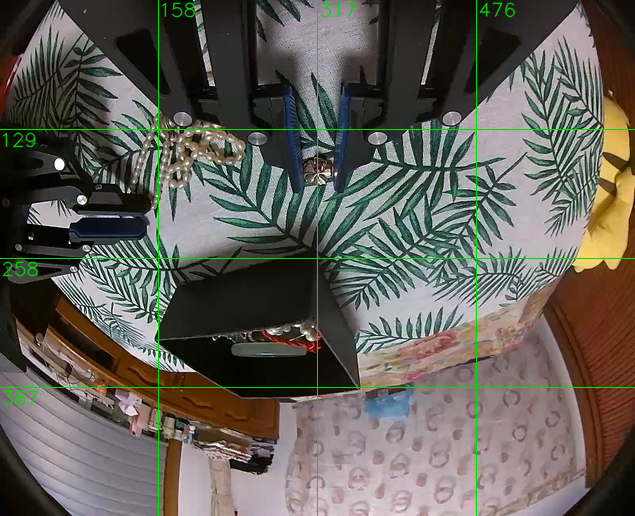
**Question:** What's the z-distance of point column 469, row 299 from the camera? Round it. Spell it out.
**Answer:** twenty centimetres

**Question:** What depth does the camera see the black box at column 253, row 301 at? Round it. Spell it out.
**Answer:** fourteen centimetres

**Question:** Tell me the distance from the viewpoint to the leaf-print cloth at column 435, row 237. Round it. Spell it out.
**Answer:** sixteen centimetres

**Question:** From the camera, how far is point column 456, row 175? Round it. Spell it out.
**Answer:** thirteen centimetres

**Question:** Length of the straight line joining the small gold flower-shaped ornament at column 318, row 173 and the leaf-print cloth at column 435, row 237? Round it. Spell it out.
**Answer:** nine centimetres

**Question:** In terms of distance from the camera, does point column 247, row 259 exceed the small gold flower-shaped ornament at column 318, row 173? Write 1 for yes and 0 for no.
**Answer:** 1

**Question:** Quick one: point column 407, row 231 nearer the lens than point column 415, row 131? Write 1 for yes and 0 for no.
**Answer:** 0

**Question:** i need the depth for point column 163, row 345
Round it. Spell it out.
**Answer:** fifteen centimetres

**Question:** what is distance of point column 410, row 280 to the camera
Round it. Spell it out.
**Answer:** eighteen centimetres

